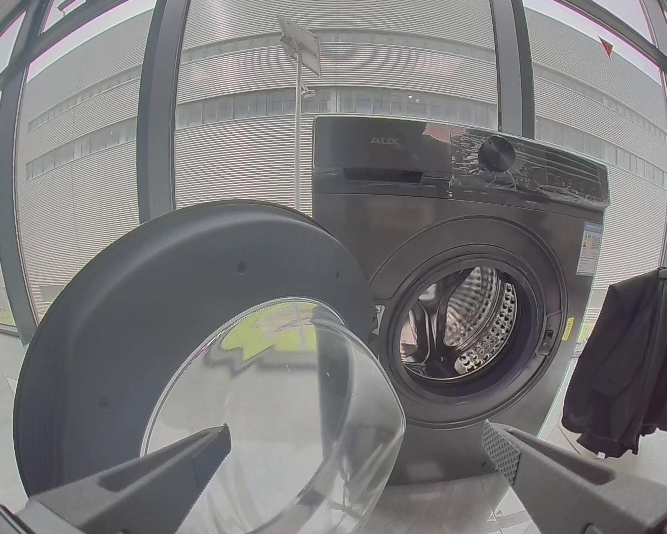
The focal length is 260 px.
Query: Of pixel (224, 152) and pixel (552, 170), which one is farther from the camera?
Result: pixel (224, 152)
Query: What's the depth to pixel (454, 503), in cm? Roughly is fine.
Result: 48 centimetres
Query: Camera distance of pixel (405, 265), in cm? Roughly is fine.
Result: 43 centimetres
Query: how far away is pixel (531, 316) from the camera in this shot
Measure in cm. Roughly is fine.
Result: 44 centimetres
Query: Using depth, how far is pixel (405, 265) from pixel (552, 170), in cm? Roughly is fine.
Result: 33 centimetres
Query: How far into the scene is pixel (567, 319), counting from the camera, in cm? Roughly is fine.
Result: 43 centimetres
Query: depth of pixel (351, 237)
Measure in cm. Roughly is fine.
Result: 42 centimetres
